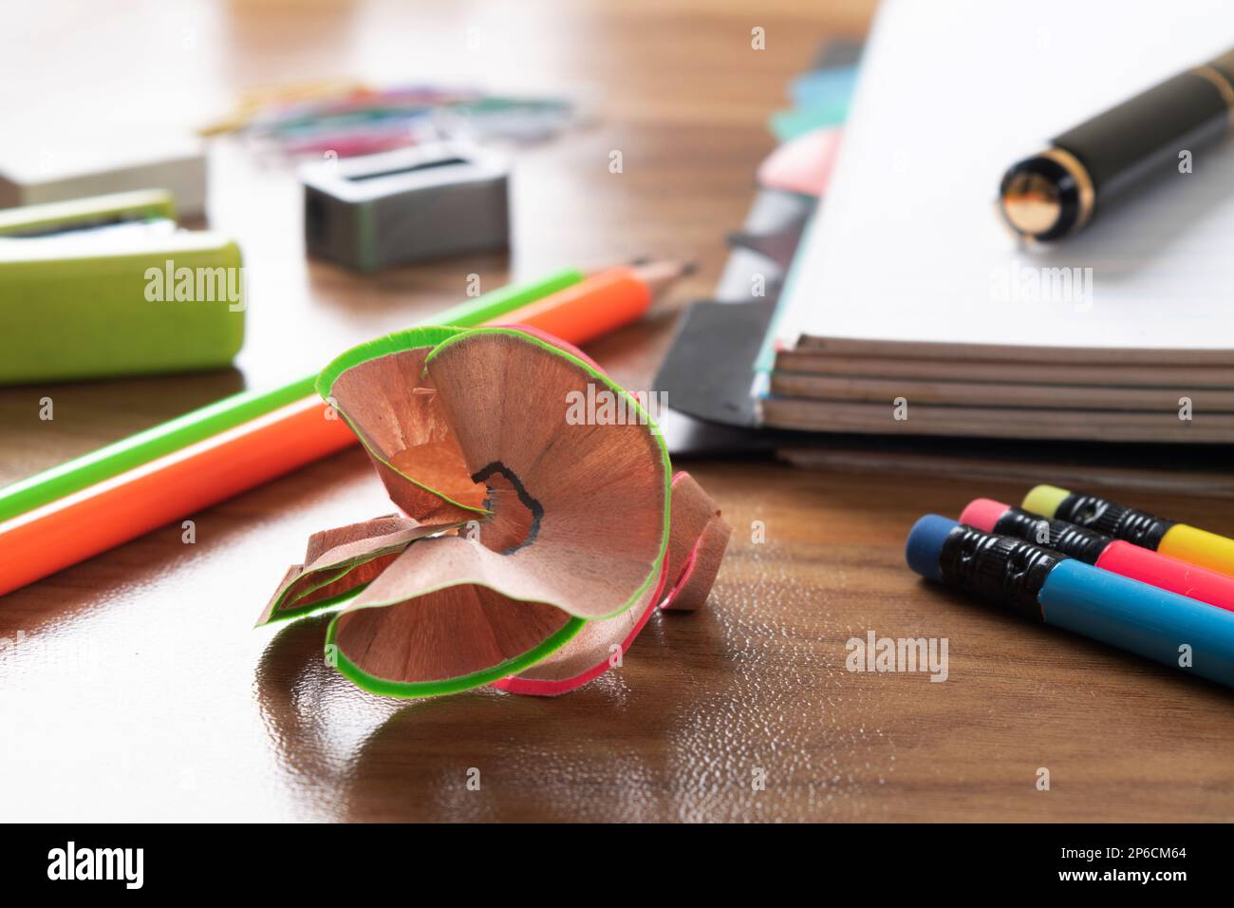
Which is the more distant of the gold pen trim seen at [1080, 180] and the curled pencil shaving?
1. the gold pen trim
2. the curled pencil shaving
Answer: 1
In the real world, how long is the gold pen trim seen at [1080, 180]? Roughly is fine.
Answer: 12 mm
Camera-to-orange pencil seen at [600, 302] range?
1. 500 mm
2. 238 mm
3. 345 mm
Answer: 3
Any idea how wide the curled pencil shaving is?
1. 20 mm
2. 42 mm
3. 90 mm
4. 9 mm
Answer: 2
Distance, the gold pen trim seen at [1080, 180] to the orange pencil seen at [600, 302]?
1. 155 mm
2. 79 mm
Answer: 2
